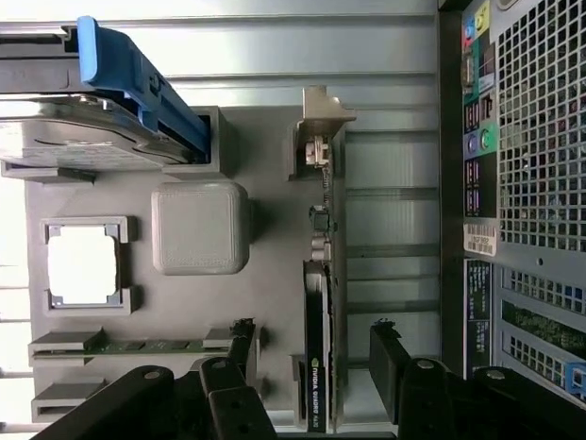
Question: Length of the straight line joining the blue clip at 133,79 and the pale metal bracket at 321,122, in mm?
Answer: 65 mm.

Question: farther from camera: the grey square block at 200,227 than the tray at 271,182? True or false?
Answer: False.

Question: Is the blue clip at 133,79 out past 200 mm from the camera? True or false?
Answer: False.

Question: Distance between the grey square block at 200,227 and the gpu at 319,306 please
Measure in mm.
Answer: 87 mm.

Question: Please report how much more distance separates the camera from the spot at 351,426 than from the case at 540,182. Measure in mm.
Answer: 93 mm.

